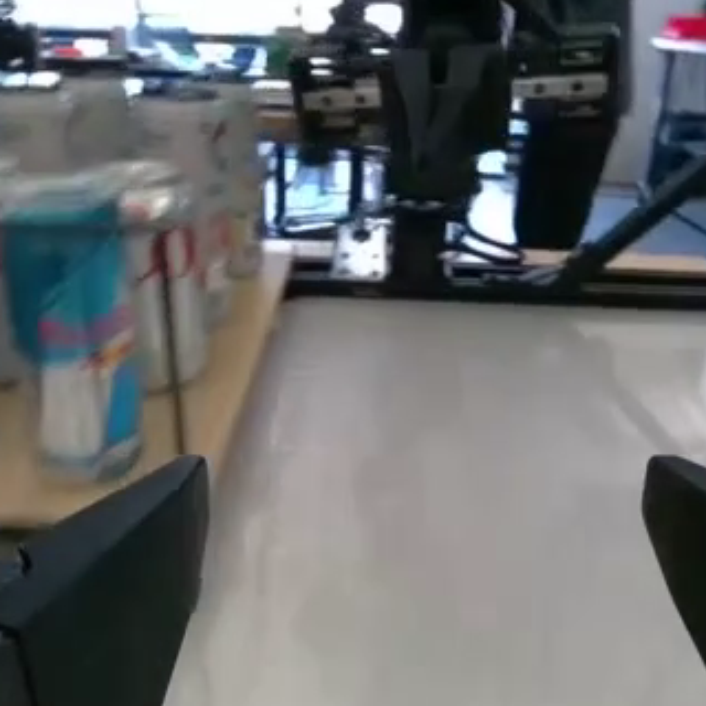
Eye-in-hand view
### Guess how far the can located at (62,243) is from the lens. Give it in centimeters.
approximately 29.0cm

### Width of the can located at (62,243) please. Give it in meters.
approximately 0.047m

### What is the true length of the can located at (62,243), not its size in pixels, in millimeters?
approximately 135mm

